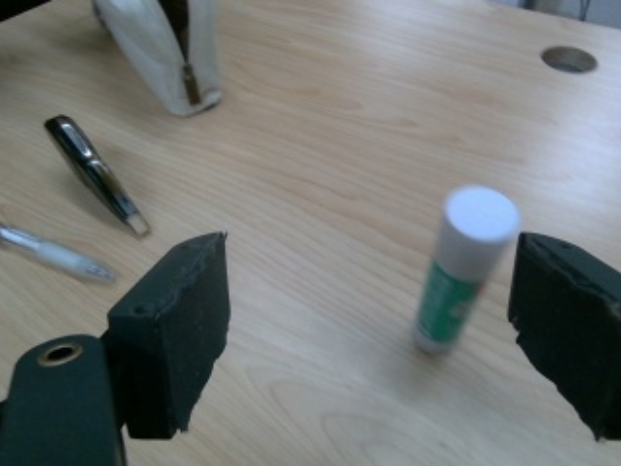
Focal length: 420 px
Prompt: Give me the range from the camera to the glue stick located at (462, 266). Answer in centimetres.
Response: I'd estimate 15.1 cm.

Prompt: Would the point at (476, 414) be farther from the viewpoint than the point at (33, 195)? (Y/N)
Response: N

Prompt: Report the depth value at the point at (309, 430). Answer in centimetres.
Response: The camera is 19.3 cm from the point at (309, 430).

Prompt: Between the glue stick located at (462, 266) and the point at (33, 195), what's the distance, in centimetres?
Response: ~29.5 cm

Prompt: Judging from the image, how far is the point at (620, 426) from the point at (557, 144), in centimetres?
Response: The distance is about 29.2 cm.

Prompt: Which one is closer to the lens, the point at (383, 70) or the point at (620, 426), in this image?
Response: Pretty sure it's the point at (620, 426).

